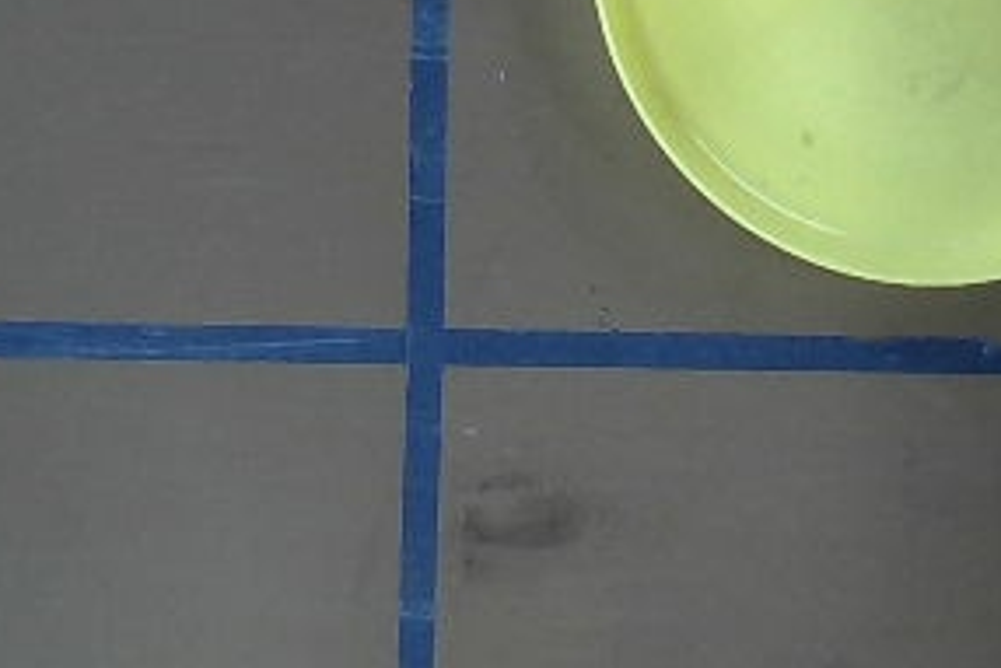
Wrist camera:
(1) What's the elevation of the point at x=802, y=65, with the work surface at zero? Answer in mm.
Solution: 0
